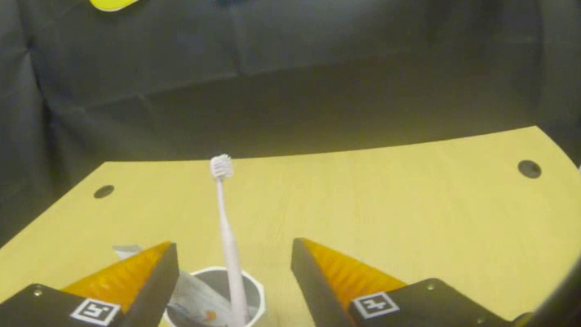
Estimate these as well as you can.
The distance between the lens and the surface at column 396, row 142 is 17.7 inches.
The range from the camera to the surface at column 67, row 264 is 11.3 inches.
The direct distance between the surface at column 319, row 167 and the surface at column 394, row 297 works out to 14.5 inches.
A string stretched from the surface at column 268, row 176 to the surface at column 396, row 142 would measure 9.5 inches.
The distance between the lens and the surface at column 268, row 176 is 17.8 inches.
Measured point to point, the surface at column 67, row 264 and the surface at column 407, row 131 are 25.0 inches apart.
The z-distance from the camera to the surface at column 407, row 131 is 17.1 inches.
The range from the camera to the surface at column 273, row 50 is 16.2 inches.
